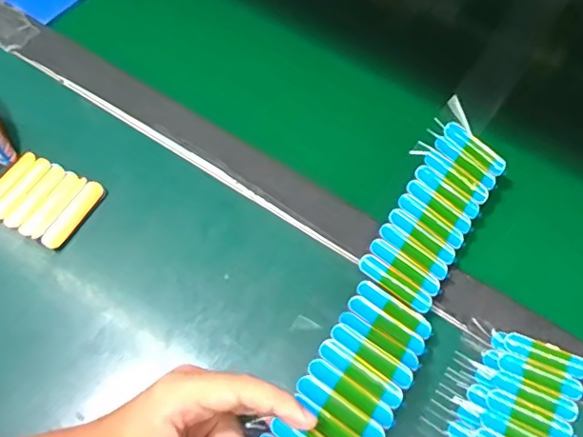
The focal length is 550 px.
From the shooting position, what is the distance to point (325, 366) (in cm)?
36.0

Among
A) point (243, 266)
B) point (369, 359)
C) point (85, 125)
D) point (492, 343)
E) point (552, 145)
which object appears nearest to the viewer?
point (369, 359)

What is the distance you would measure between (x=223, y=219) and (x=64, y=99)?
0.674 ft

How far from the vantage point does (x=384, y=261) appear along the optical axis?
41.5 centimetres

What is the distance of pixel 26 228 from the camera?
1.573 feet

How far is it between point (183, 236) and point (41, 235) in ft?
0.368

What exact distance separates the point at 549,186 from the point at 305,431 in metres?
0.598

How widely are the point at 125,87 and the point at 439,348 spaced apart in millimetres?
378

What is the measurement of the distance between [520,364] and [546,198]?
43.7 centimetres

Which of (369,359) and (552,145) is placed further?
(552,145)

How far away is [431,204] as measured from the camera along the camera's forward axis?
43.7 cm

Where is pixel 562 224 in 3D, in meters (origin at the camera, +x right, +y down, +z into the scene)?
(0.389, 0.009, 0.750)

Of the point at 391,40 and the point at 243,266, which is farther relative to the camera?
the point at 391,40

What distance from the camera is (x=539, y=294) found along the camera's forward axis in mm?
748

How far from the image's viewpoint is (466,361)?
406 millimetres

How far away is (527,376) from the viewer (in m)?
0.397

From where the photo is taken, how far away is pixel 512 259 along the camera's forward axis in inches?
30.39

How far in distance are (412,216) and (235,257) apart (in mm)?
147

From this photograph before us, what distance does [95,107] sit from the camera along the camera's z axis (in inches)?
21.19

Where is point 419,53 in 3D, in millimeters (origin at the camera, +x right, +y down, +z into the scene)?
(220, -282, 909)

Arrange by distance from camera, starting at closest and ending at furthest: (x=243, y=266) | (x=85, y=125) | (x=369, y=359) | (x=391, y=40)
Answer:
1. (x=369, y=359)
2. (x=243, y=266)
3. (x=85, y=125)
4. (x=391, y=40)

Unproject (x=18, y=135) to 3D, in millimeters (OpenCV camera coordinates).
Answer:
(-242, -75, 525)

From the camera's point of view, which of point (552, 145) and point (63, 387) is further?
point (552, 145)
